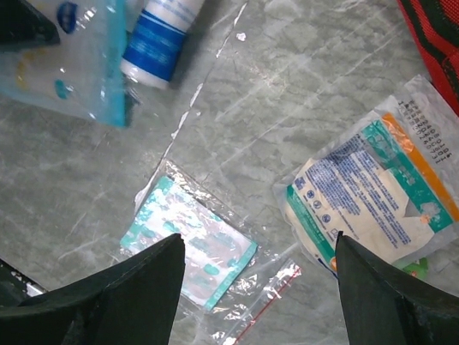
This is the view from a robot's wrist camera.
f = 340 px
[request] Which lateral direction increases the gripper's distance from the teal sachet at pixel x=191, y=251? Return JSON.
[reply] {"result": "right"}
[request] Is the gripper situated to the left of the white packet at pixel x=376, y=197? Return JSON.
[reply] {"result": true}
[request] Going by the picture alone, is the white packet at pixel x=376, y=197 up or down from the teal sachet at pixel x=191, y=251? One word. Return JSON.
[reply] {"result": "up"}
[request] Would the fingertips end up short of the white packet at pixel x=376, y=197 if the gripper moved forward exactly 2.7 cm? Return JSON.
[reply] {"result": true}
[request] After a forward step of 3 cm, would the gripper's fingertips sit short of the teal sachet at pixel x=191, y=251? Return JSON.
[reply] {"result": true}
